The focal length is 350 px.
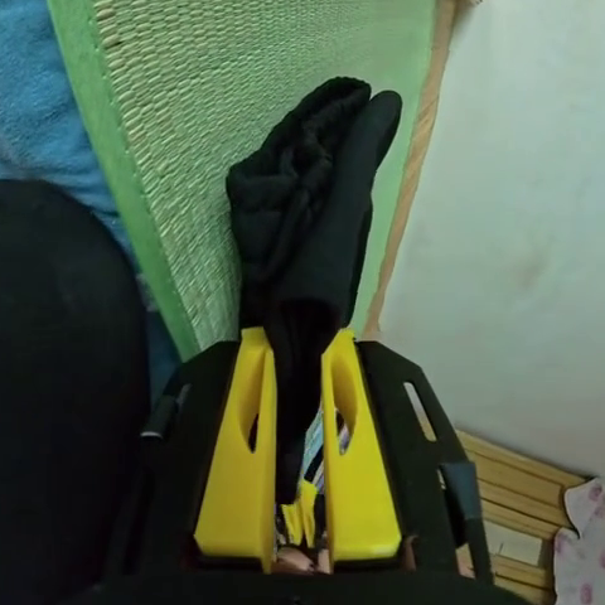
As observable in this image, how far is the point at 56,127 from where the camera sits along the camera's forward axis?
0.199 meters

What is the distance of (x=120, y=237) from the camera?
26.0 cm

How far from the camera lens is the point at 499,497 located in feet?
6.738

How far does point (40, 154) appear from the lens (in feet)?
0.705

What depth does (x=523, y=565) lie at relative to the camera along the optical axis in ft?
5.744

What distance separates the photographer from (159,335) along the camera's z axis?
1.035 feet

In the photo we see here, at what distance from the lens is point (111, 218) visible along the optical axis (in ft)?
0.825
